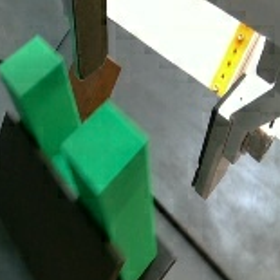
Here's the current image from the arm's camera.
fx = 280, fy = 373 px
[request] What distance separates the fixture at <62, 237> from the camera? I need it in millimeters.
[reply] 155
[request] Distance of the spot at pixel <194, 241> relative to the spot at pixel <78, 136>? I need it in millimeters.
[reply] 259
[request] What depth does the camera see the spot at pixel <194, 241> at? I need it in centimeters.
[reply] 35.5
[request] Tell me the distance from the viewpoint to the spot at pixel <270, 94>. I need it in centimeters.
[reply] 9.3
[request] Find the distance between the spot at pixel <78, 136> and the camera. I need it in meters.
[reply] 0.136
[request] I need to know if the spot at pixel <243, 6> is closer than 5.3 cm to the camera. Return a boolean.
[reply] false
